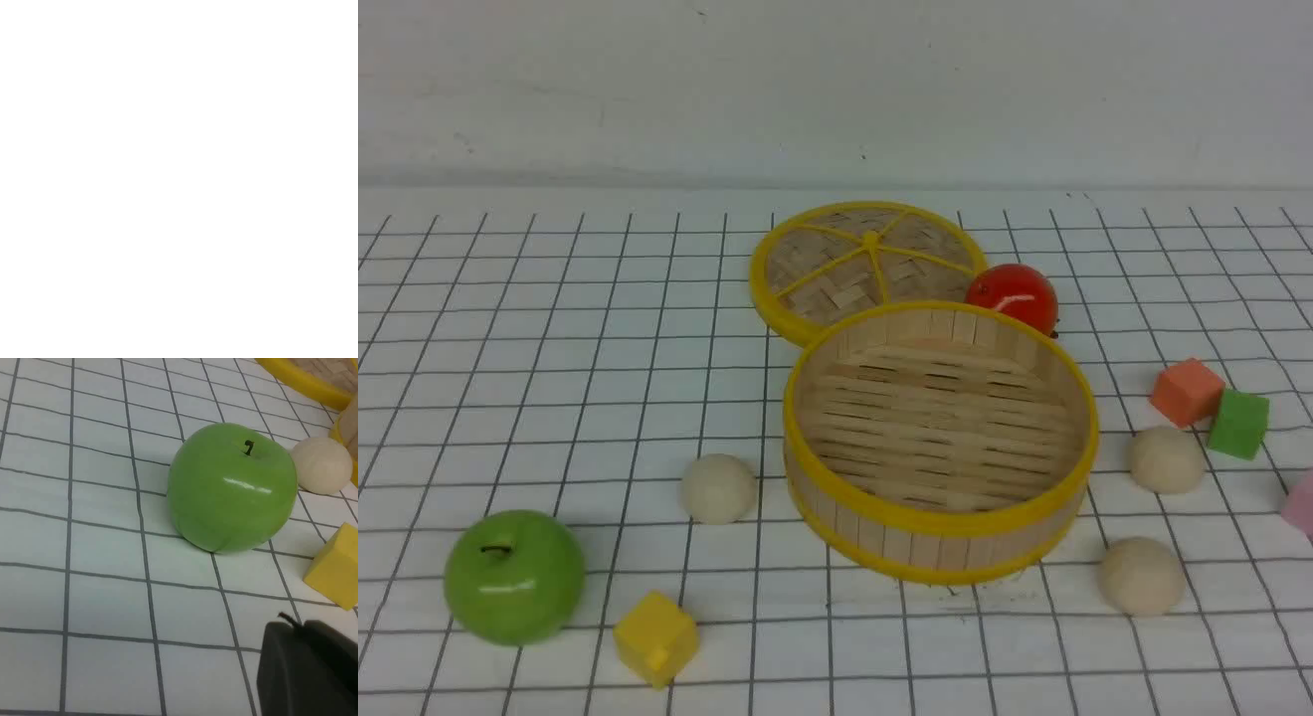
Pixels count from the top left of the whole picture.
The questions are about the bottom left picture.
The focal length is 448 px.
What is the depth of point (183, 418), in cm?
40.2
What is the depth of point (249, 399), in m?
0.469
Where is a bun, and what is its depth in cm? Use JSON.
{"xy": [321, 464], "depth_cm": 36.8}
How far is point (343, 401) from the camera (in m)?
0.507
